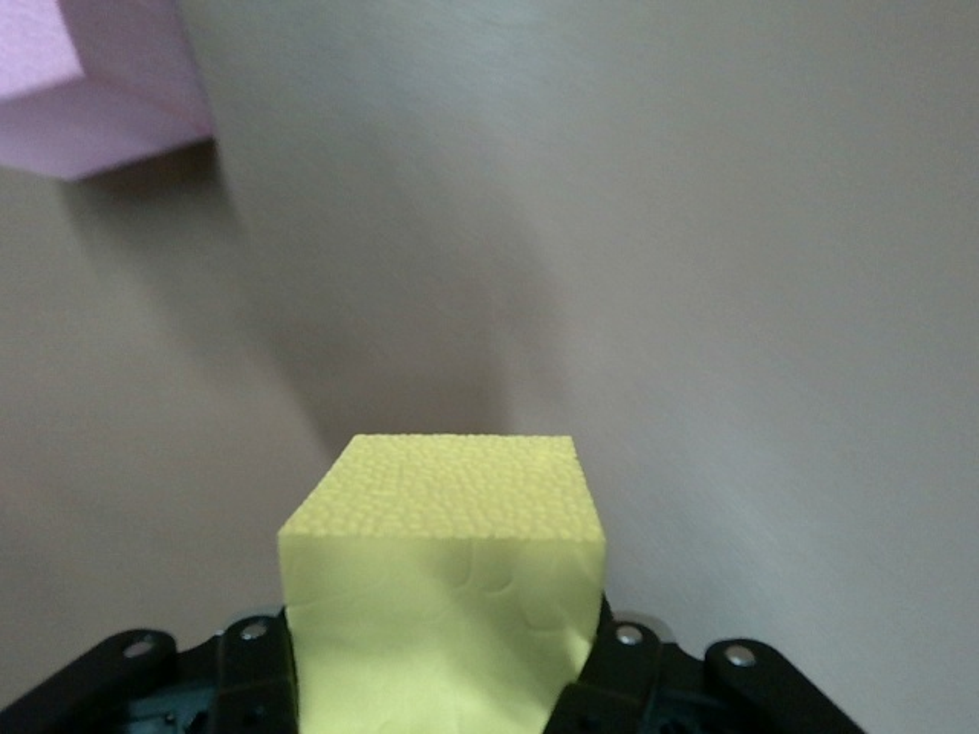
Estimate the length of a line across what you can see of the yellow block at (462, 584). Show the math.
Physical span ≈ 5.9 cm
Opposite edges: (283, 584), (601, 584)
Apparent span = 601 - 283 = 318 px
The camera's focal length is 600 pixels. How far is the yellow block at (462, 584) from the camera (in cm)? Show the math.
Depth = focal length × physical span / apparent span = 600 × 5.9 / 318 = 11.1 cm
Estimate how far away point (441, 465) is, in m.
0.142
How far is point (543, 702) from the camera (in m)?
0.114
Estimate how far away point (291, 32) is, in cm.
19.9
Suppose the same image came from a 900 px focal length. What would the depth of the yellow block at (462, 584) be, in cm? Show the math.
Depth = focal length × physical span / apparent span = 900 × 5.9 / 318 = 16.7 cm
